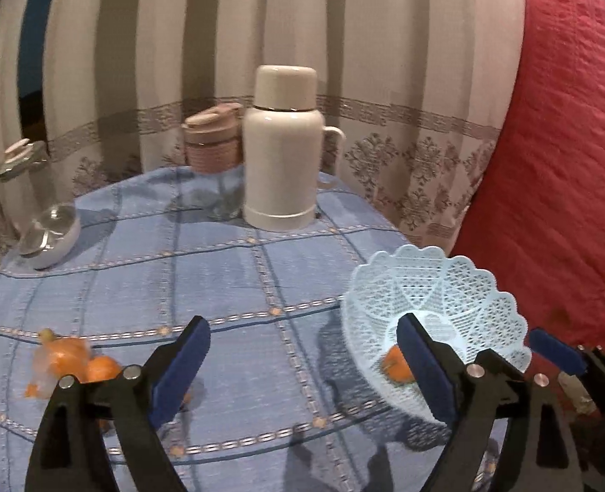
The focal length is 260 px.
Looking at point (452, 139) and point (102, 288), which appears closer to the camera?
point (102, 288)

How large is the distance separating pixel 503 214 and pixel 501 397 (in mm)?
1041

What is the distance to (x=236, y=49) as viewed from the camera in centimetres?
38.4

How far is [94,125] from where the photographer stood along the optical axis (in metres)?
0.382

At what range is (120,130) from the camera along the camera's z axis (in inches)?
16.55

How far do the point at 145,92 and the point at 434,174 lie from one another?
765 mm

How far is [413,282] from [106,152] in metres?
0.639

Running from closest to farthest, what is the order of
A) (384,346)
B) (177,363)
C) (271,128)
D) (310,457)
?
(177,363) < (310,457) < (384,346) < (271,128)

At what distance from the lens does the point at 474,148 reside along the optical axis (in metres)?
0.717

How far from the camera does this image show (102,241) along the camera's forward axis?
0.341m

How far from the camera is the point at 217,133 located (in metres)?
0.320

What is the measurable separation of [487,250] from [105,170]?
1.269 meters

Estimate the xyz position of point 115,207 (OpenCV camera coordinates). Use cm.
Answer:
(-36.2, -7.5, 40.8)

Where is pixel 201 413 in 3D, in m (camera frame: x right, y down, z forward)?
(-0.088, 0.146, 0.181)

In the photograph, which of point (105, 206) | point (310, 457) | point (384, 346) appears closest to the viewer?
point (310, 457)

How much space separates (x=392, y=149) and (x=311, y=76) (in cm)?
46.6

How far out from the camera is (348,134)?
58.3 centimetres

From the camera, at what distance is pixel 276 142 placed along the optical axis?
1.074 ft

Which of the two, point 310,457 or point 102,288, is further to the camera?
point 102,288

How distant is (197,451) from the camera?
0.496 ft

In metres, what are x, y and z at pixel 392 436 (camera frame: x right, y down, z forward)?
(0.079, 0.166, 0.173)

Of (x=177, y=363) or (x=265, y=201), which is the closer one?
(x=177, y=363)

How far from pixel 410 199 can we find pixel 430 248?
0.506 metres
